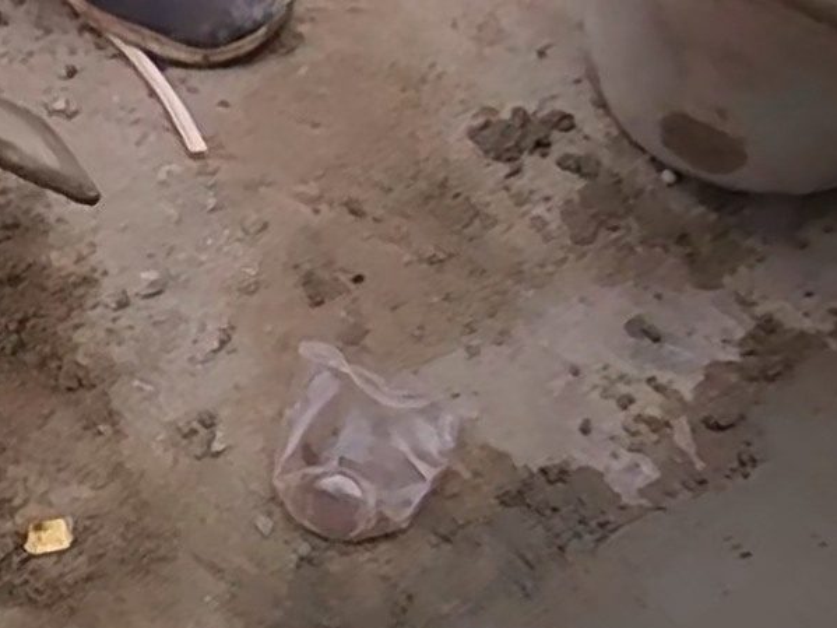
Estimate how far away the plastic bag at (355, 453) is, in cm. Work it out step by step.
Edges: (298, 350), (458, 436)
Real span ≈ 9.0 cm
Span in pixels = √((458 - 298)² + (436 - 350)²) = 182 px
Focal length ≈ 1070 px
Depth = focal length × real span / span in pixels = 1070 × 9.0 / 182 = 52.9 cm
